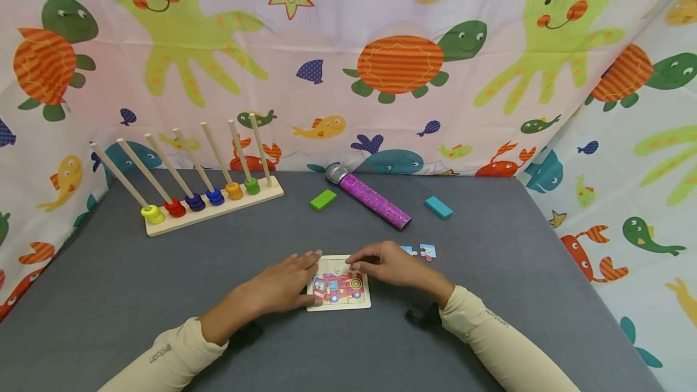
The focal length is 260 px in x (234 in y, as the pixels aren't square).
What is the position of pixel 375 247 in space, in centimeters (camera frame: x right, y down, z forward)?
(4.7, 9.4, 43.6)

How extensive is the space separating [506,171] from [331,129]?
489 millimetres

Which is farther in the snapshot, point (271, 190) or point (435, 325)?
point (271, 190)

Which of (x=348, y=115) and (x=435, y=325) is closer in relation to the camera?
(x=435, y=325)

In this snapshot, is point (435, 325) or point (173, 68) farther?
point (173, 68)

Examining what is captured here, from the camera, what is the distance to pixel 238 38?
437 millimetres

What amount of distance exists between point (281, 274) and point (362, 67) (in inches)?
16.49

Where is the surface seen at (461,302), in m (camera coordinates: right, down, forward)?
(0.159, 0.164, 0.366)

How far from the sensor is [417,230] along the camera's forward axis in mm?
571

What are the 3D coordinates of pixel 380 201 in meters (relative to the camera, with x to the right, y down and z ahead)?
(0.072, 0.013, 0.573)

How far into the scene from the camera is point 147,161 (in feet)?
2.099

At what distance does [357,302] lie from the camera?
45.5cm

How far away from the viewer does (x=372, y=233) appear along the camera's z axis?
0.554 metres

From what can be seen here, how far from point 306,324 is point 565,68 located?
0.687m

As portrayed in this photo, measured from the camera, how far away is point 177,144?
615 mm

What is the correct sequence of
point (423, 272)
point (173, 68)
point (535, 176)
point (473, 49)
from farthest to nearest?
1. point (535, 176)
2. point (173, 68)
3. point (473, 49)
4. point (423, 272)

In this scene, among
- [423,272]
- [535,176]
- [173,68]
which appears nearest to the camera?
[423,272]

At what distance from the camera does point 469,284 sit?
49.5cm

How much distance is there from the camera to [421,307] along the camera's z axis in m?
0.421

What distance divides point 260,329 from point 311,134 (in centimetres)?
42.6

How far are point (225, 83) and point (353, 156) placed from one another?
1.025 ft

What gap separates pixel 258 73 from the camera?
0.479 meters

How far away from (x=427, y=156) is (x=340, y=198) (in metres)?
0.236
